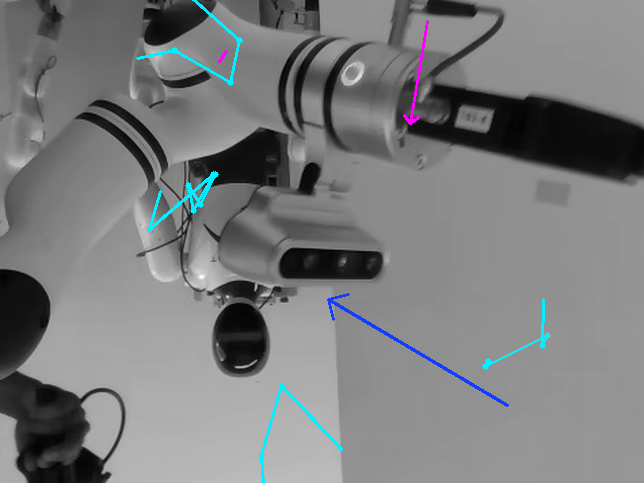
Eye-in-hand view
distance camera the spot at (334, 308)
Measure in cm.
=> ~75 cm
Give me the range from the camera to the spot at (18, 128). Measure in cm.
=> ~235 cm
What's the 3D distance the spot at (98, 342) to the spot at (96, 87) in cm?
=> ~86 cm
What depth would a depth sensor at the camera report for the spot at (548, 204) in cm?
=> ~75 cm
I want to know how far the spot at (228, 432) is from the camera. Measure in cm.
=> ~276 cm
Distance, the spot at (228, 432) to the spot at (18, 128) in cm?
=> ~118 cm
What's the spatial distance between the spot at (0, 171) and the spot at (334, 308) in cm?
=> ~206 cm
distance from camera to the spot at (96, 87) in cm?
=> ~280 cm
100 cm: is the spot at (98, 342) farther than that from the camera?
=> Yes
